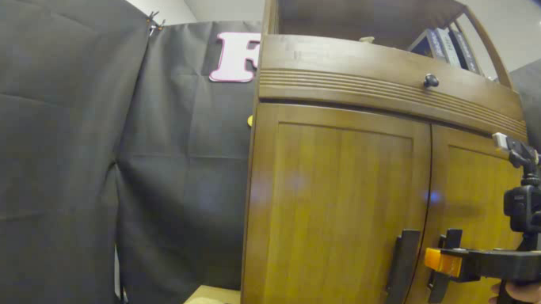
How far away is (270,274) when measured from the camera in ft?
0.850

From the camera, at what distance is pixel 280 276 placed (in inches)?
10.15

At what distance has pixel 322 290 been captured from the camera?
9.89 inches

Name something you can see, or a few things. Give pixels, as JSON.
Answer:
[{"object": "small black round knob", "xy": [431, 81]}, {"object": "warm brown wooden shoe cabinet", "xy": [340, 226]}]

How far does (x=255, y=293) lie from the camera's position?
0.257 metres

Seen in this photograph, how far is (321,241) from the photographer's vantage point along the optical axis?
0.259 metres

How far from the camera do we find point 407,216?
254 mm
